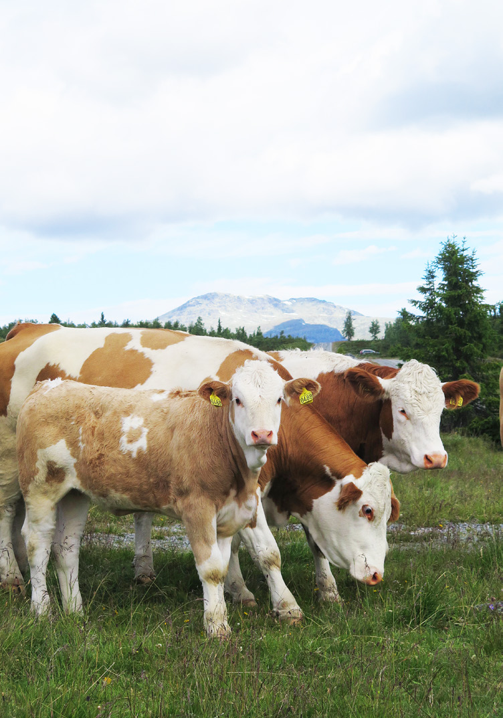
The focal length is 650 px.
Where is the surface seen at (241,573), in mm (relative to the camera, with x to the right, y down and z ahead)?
(-104, 2162, 6520)

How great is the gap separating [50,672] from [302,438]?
333 cm

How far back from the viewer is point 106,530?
937 cm

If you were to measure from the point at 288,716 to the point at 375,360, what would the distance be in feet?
167

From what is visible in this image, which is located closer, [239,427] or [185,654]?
[185,654]

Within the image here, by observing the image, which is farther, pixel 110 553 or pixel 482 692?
pixel 110 553

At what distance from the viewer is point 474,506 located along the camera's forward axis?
10648mm

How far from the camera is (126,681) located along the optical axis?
387cm

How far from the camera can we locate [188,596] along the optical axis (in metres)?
6.23

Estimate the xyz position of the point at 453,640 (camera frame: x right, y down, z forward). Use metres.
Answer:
(1.51, 2.10, 4.84)

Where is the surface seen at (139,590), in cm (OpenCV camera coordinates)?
(-113, 233, 650)

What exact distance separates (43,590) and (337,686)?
2.94 metres

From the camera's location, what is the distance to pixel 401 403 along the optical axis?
7000 mm

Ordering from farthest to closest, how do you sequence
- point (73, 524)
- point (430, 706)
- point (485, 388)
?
point (485, 388) → point (73, 524) → point (430, 706)

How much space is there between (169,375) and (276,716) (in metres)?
4.30

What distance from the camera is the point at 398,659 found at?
4.38 m

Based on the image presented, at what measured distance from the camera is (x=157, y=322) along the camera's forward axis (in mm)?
72375

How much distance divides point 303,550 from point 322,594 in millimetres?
1809

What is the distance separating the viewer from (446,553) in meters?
7.23

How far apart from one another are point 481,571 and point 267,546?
7.90 feet

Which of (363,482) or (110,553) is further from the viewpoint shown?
(110,553)

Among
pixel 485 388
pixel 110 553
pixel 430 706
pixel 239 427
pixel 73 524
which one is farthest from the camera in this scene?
pixel 485 388

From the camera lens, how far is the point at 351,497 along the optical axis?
19.7 ft
